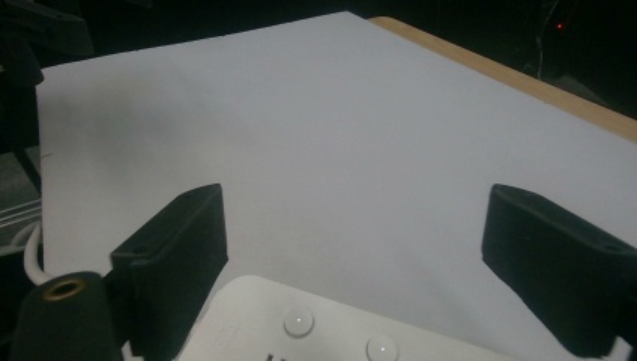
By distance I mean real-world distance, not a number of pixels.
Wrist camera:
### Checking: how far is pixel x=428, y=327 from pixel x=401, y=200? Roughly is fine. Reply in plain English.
About 10 centimeters, straight-line.

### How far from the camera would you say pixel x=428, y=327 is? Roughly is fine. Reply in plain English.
That's 19 centimeters.

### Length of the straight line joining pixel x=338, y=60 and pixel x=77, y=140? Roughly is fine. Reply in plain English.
Somewhere around 34 centimeters.

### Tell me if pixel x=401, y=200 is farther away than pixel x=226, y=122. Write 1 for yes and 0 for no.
0

